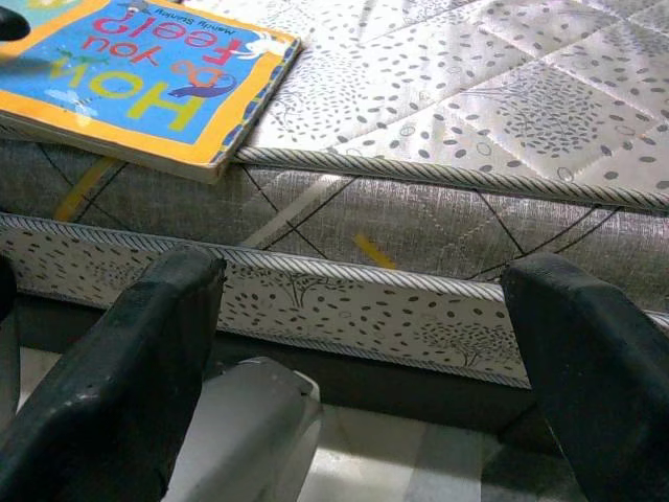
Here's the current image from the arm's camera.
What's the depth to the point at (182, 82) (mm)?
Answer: 295 mm
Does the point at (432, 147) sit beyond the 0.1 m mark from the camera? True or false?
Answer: True
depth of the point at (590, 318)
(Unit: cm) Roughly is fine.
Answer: 7 cm
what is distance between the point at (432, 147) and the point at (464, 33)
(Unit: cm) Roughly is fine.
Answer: 15 cm
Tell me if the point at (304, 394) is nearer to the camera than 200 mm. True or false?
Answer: False
